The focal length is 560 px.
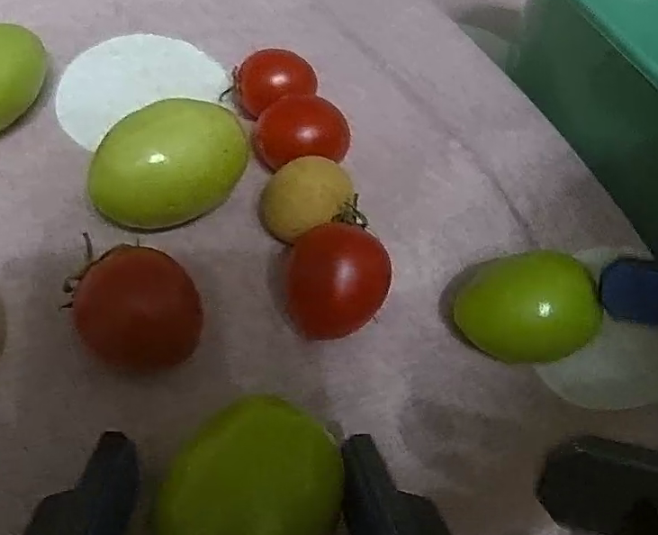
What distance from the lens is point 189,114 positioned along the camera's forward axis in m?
0.145

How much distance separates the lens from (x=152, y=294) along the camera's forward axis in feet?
0.394

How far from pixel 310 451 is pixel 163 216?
0.077m

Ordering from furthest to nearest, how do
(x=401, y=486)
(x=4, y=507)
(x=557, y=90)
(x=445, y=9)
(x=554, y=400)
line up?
(x=445, y=9) → (x=557, y=90) → (x=554, y=400) → (x=401, y=486) → (x=4, y=507)

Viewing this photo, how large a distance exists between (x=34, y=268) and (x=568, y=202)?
0.569ft

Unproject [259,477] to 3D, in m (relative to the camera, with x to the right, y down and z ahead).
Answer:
(-0.012, 0.038, 0.094)

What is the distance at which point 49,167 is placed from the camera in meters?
0.159

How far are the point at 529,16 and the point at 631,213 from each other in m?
0.096

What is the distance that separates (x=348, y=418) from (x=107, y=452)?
0.064 meters

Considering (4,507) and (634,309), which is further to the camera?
(634,309)

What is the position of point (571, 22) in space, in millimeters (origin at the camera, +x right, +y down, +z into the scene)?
(94, -92, 181)

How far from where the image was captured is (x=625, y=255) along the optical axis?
0.173 metres

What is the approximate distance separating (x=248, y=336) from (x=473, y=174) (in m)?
0.099

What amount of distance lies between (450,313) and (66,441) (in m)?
0.115

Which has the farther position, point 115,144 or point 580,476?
point 115,144

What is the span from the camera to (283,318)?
153mm

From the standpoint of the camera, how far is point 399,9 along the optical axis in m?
0.229

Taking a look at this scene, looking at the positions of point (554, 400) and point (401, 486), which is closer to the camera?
point (401, 486)

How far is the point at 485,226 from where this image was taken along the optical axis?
0.183m

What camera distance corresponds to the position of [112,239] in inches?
5.95

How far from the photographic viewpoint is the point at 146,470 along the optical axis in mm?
118

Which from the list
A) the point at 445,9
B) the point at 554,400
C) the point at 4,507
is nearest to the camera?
the point at 4,507

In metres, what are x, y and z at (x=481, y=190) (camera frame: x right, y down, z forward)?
(0.053, -0.027, 0.187)
